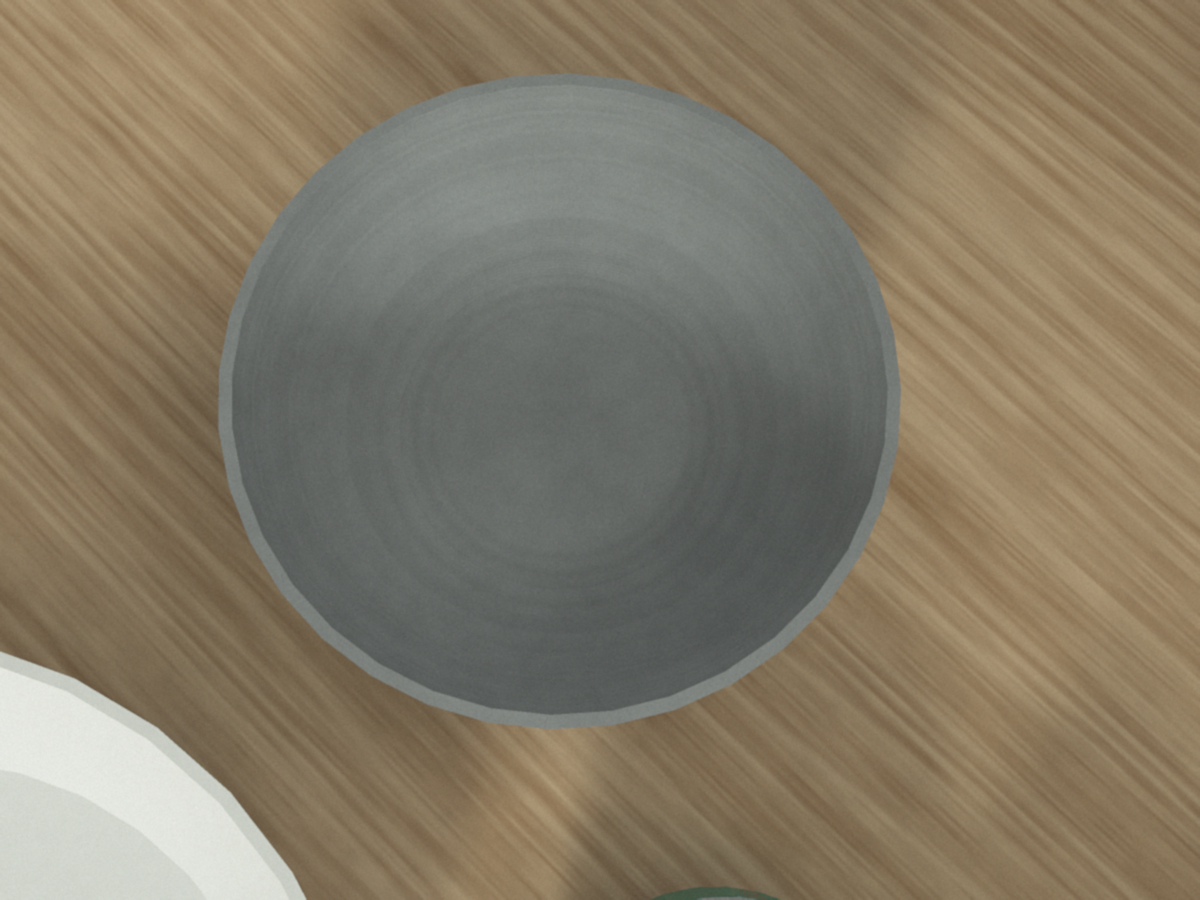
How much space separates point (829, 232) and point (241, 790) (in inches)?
7.62

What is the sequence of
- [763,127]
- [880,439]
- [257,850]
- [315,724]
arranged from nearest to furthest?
[257,850]
[880,439]
[315,724]
[763,127]

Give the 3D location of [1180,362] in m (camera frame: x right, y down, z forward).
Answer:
(0.153, -0.023, 0.346)

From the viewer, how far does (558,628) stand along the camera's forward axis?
314 mm

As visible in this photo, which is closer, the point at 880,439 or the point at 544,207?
the point at 880,439

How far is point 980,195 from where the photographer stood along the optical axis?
14.04 inches

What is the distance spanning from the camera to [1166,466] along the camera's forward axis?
33.9cm

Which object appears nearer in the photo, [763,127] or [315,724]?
[315,724]

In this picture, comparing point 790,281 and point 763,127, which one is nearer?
point 790,281

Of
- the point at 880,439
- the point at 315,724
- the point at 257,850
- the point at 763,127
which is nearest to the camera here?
the point at 257,850

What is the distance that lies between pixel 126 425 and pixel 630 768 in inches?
6.11

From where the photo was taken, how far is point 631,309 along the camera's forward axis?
34.2 cm

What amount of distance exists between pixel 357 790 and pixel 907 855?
0.133 meters

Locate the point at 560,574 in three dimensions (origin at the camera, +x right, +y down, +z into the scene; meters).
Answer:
(-0.010, 0.031, 0.325)

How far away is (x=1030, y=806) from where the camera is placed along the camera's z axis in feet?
1.044

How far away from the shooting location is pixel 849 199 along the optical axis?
0.356 metres

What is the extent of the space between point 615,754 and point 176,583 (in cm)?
11.7

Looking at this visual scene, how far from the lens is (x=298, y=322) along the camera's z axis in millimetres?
314

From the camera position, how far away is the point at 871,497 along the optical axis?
289mm

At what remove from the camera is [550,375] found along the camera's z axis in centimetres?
33.8

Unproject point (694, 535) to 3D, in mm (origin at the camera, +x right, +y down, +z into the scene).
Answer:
(24, 21, 326)

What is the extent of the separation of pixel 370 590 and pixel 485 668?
0.108 feet

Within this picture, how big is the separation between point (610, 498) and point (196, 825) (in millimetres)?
123
